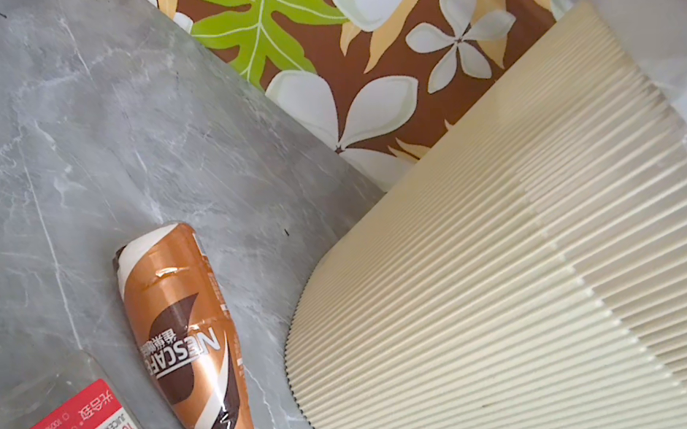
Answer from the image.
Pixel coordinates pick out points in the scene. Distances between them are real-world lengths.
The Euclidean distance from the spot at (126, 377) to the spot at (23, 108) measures 203 millimeters.
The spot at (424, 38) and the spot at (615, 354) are 400 millimeters apart.
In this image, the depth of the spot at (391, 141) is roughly 641 millimeters.
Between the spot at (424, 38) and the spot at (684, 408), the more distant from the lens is the spot at (424, 38).
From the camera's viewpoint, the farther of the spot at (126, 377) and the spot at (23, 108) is the spot at (23, 108).
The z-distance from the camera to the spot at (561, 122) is 259 millimeters.
